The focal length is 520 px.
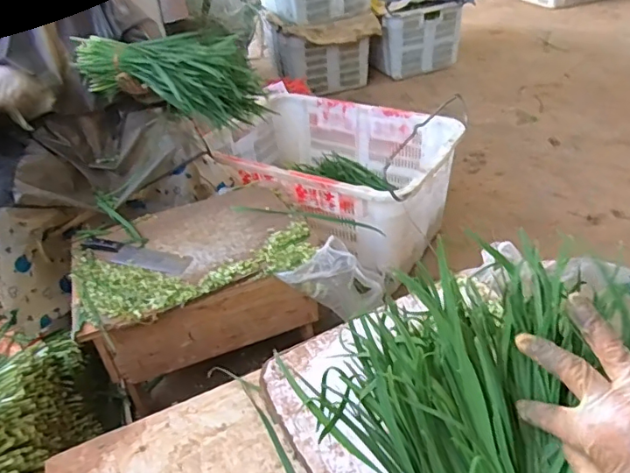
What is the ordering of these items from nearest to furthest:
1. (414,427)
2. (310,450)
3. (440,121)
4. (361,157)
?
(414,427) < (310,450) < (440,121) < (361,157)

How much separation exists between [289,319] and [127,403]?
1.478ft

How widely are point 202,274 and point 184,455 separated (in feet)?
1.341

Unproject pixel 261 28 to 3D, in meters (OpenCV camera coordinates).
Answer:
(-0.275, -1.062, 2.660)

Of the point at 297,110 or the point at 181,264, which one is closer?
the point at 181,264

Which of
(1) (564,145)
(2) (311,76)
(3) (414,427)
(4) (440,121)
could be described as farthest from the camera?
(2) (311,76)

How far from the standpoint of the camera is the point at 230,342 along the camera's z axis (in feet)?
3.724

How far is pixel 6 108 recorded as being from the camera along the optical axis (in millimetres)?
1125

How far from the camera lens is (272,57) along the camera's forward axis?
278.0cm

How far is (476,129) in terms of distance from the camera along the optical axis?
7.159ft

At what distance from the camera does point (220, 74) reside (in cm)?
108.6

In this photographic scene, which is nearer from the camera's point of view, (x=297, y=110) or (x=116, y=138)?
(x=116, y=138)

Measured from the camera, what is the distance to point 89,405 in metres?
1.148

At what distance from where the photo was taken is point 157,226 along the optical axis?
125.5cm

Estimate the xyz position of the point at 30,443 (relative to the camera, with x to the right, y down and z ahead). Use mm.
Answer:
(-439, 319, 802)

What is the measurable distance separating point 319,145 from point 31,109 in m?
0.914

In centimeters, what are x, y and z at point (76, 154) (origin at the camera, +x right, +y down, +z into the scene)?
(-63.0, -21.6, 137.4)

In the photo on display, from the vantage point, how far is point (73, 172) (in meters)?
1.328

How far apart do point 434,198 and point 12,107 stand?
1044 millimetres

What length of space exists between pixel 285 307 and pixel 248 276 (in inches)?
4.76

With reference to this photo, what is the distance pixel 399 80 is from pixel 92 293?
221.6cm

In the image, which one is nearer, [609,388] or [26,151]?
[609,388]

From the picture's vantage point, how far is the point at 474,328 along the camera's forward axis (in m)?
0.496
